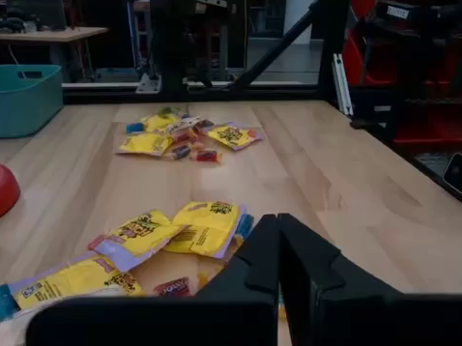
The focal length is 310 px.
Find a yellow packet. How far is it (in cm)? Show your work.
Pixel: (82, 276)
Edge pixels: (9, 286), (128, 272)
Size in pixels = √((128 - 9)² + (286 - 272)²) = 120 px
True size ≈ 9.0 cm
Distance from the camera = focal length × true size / size in pixels = 310 × 9.0 / 120 = 23.2 cm
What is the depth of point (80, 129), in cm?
55.4
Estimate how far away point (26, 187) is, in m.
0.386
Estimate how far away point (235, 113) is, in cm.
65.5
